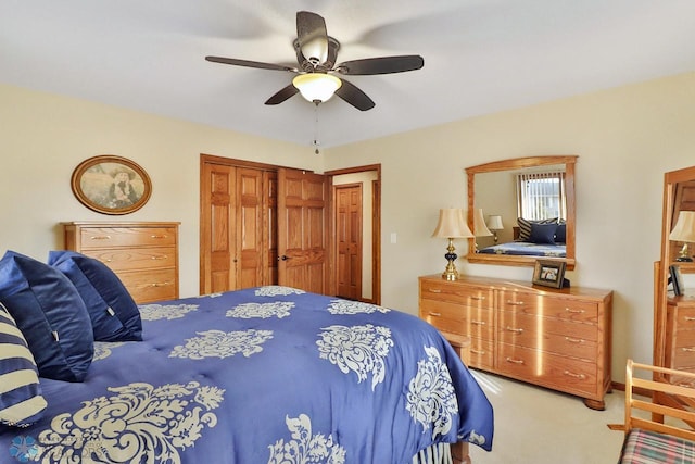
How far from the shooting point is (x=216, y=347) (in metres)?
1.28

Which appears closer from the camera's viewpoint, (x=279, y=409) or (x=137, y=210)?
(x=279, y=409)

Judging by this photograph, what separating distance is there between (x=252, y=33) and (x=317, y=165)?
290 centimetres

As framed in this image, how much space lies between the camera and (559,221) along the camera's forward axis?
297 cm

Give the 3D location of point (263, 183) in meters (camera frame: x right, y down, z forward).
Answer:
(-1.05, -0.61, 4.38)

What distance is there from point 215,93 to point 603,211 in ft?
10.7

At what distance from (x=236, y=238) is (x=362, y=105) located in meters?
2.35

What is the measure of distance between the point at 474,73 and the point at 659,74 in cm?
131

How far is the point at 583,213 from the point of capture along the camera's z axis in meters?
2.87

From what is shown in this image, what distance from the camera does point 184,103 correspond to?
3.10 meters

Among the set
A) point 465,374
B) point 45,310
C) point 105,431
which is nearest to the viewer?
point 105,431

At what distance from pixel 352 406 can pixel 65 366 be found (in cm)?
88

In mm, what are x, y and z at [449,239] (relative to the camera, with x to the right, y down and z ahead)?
(1027, 77, 3549)

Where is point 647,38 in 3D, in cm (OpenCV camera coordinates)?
(172, -111, 201)

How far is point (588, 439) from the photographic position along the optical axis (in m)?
2.07

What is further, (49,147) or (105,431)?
(49,147)

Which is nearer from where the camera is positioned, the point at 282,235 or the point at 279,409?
the point at 279,409

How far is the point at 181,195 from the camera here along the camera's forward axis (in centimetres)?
358

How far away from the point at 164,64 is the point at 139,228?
1.33m

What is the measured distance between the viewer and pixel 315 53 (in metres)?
1.82

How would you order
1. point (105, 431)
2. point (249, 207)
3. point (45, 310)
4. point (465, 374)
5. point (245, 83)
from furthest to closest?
point (249, 207) > point (245, 83) > point (465, 374) > point (45, 310) > point (105, 431)

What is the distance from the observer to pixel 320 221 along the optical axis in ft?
15.8

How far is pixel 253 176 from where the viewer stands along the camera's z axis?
14.0ft
